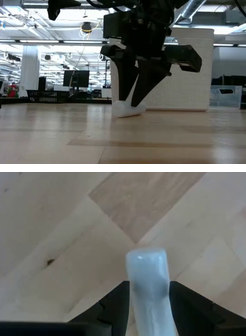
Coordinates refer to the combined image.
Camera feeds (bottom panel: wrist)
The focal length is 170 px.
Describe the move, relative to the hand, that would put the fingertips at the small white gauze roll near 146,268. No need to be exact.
left 0.00 m / up 0.01 m / forward 0.01 m
